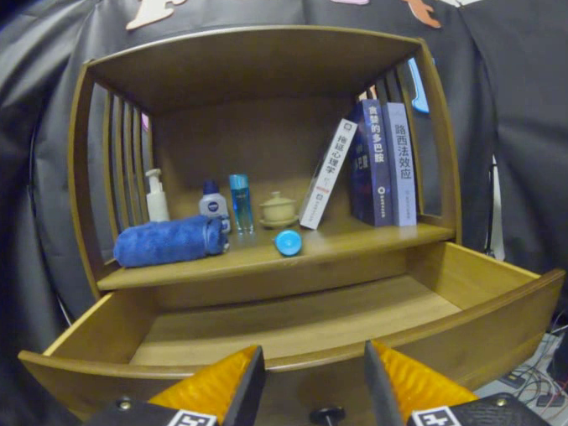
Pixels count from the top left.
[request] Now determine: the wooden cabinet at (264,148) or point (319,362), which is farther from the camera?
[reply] The wooden cabinet at (264,148).
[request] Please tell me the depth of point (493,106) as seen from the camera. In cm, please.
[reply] ~82.5 centimeters.
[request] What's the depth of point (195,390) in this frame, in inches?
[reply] ~3.5 inches.
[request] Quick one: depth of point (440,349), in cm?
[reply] ~14.8 centimeters.
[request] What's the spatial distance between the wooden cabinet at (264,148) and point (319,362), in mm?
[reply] ~600 millimeters.
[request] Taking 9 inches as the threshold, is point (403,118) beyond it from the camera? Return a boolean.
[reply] True
